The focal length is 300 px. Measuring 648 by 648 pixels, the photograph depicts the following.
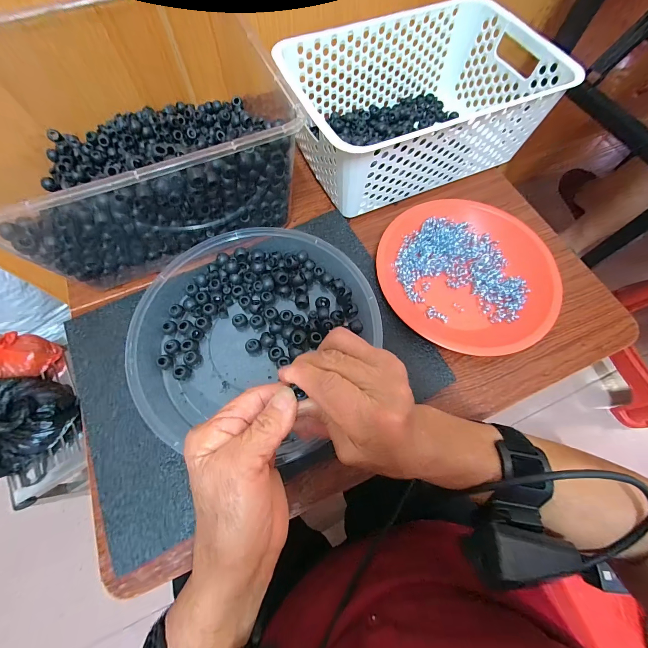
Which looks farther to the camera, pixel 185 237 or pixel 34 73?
pixel 34 73

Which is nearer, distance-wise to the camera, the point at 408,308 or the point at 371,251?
the point at 408,308

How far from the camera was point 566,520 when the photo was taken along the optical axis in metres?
0.22

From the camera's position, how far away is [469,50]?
0.43 m

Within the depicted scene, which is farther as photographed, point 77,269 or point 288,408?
point 77,269

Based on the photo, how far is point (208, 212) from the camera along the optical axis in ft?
1.00

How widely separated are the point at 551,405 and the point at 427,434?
33.73 inches

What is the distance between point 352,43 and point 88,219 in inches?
14.86

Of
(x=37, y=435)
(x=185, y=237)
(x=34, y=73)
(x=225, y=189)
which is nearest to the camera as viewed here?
(x=225, y=189)

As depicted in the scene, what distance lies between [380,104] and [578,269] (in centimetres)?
36.0

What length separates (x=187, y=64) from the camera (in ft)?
1.37

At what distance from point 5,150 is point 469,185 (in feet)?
2.13

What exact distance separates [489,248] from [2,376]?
2.882 ft

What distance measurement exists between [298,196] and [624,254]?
1.29 meters

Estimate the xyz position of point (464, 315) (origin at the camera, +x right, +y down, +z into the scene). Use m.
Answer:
(0.157, -0.010, 0.342)

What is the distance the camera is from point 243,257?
339 mm

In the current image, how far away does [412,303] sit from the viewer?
0.34 metres

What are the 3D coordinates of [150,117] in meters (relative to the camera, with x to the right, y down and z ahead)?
(-0.231, -0.275, 0.393)

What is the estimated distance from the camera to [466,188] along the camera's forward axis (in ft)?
1.39

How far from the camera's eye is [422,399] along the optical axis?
0.982ft

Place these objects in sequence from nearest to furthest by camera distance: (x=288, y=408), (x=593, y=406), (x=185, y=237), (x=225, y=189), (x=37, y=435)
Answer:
1. (x=288, y=408)
2. (x=225, y=189)
3. (x=185, y=237)
4. (x=37, y=435)
5. (x=593, y=406)

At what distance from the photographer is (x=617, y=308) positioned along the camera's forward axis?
0.35m

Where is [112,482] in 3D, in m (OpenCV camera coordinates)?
(-0.186, 0.139, 0.266)
